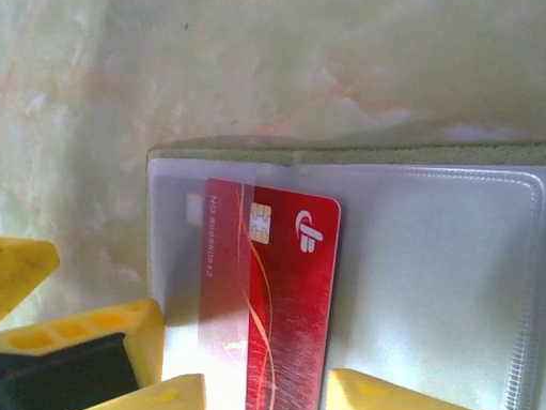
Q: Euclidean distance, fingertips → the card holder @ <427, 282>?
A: The card holder @ <427, 282> is 1.9 inches away.
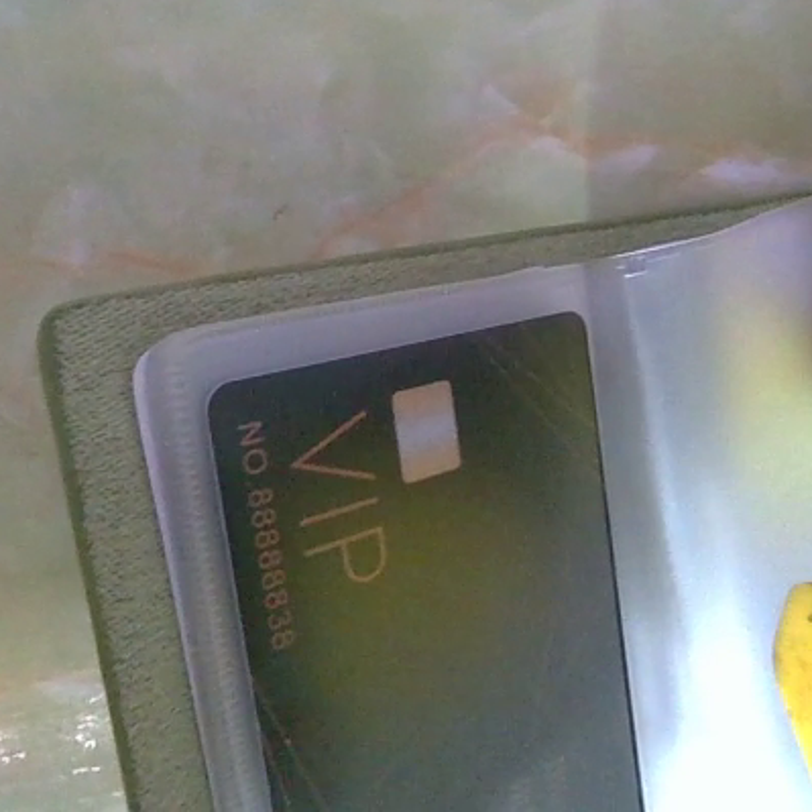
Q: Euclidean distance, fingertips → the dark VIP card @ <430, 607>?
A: The dark VIP card @ <430, 607> is 0.6 inches away.
